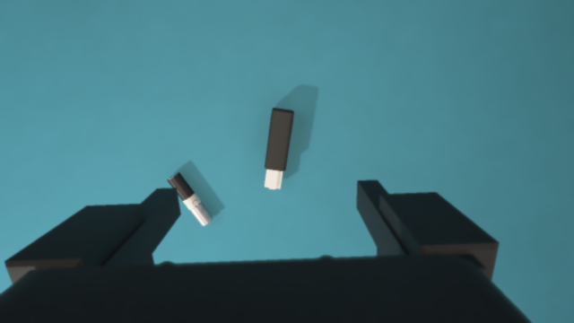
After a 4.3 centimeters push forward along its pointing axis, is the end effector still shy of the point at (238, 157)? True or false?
True.
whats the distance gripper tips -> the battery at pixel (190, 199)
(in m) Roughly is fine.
Approximately 0.11 meters.
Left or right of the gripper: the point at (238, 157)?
Left.
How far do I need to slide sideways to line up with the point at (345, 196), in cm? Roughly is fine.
Right 5 centimeters.
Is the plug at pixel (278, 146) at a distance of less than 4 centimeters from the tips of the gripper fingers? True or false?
False.
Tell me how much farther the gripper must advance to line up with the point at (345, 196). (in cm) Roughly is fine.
Approximately 9 centimeters.
